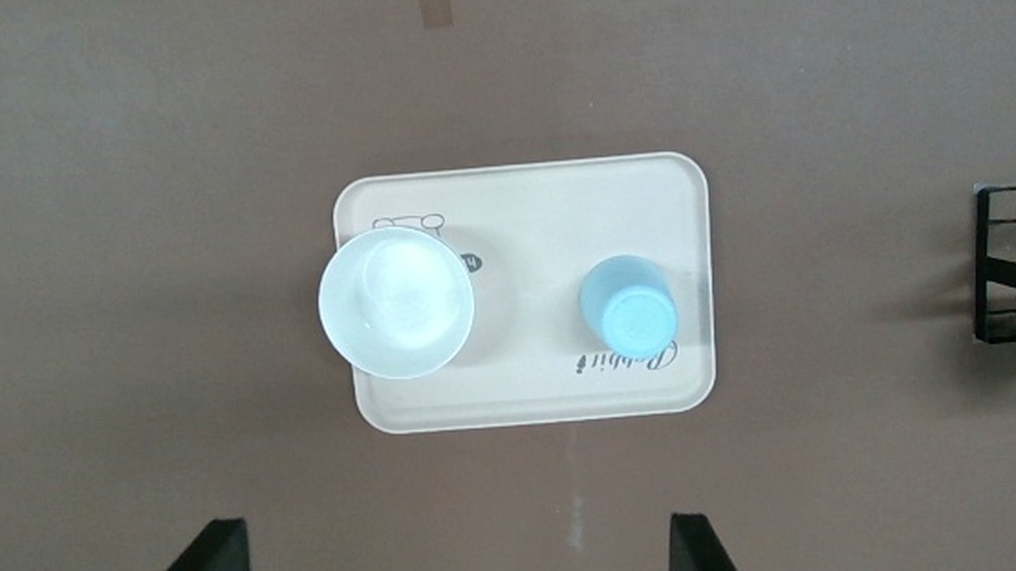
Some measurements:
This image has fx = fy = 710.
The white bowl at (x=398, y=290) measures 0.119 meters across.
Of the white bowl at (x=398, y=290) and the light blue cup at (x=625, y=299), the one farther from the camera is the white bowl.
In reality, the light blue cup at (x=625, y=299) is 0.066 meters wide.
